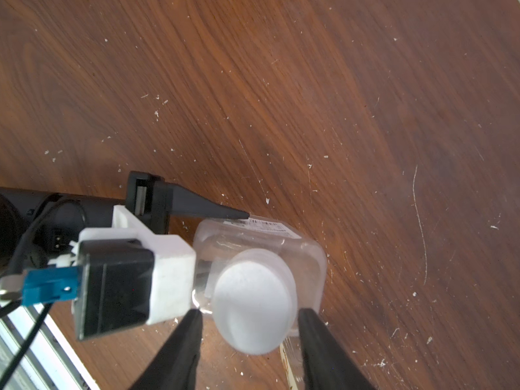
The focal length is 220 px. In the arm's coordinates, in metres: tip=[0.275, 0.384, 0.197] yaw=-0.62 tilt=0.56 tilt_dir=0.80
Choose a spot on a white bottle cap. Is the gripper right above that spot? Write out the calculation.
White bottle cap: pixel (253, 332)
Going straight down, the gripper lands at: (241, 315)
Offset right in the image ≈ 0.005 m
Offset up in the image ≈ -0.007 m
Image right, in the arm's axes = (cos(yaw), sin(yaw)) = (cos(-0.62), sin(-0.62)) = (0.814, -0.581)
Image up, in the arm's axes = (-sin(yaw), cos(yaw)) = (0.581, 0.814)
Move = offset right × image right + offset up × image up = 0.005 × (0.814, -0.581) + (-0.007) × (0.581, 0.814) = (0.000, -0.009) m
Target = tip + move = (0.275, 0.384) + (0.000, -0.009) = (0.275, 0.375) m
Length of the move = √(0.000² + (-0.009)²) = 0.009 m
Lined up (within 0.02 m)? 0.009 < 0.02, so yes
